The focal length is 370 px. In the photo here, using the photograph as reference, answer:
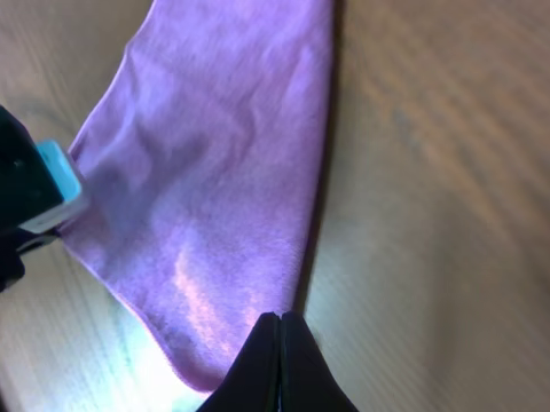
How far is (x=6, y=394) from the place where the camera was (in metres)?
0.320

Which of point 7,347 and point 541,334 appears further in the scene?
point 7,347

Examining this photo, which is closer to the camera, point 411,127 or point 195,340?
point 411,127

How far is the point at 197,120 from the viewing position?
0.268 m

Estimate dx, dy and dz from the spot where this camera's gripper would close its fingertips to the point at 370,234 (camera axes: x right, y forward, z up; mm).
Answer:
(57, 129, 18)

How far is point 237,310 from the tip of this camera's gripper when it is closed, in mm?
156

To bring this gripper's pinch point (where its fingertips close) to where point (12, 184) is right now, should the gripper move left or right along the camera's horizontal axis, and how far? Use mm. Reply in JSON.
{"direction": "left", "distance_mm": 142}

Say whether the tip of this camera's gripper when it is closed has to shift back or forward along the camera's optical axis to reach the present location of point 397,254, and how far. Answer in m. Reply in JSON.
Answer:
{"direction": "forward", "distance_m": 0.123}

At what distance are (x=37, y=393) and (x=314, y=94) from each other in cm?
32.6

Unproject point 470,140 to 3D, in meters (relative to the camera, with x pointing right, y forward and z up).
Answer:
(0.111, 0.209, 0.038)

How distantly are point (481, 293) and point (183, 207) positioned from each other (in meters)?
0.198

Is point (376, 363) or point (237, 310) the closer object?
point (376, 363)

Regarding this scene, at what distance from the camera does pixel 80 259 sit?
29.8cm

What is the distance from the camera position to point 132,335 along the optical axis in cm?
27.9

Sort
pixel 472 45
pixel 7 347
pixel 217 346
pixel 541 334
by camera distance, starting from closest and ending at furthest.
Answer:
pixel 541 334, pixel 472 45, pixel 217 346, pixel 7 347

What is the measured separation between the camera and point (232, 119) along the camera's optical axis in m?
0.261

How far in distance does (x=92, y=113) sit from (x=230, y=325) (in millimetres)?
204

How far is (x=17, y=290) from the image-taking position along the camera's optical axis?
1.076 ft

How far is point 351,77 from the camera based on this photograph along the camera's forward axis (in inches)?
9.36

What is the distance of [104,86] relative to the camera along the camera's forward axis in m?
0.314

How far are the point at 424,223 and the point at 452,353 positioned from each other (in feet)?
0.237

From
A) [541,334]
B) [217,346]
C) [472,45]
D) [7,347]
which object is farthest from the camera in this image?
[7,347]

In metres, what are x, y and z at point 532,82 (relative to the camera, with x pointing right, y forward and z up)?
(0.142, 0.201, 0.068)

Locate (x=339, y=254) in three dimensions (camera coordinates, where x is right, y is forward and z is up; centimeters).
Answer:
(4.0, 22.9, -3.0)

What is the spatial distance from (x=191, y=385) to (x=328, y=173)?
169 millimetres

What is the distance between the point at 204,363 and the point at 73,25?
0.313m

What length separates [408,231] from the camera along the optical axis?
0.217 metres
